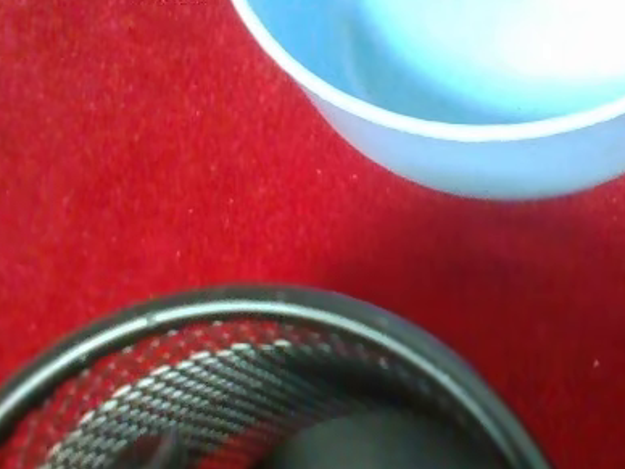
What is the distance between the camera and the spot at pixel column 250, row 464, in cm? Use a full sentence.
In this image, the depth of the spot at pixel column 250, row 464 is roughly 20.9 cm.
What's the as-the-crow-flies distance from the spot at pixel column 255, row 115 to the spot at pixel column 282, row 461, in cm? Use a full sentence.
Taking depth into account, the spot at pixel column 255, row 115 and the spot at pixel column 282, row 461 are 8.7 cm apart.
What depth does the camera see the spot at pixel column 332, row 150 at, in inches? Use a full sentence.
Looking through the camera, the spot at pixel column 332, row 150 is about 9.4 in away.
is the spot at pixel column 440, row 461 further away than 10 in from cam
No
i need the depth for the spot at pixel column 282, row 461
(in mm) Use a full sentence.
The spot at pixel column 282, row 461 sits 210 mm from the camera.
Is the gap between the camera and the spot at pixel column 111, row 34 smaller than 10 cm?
No
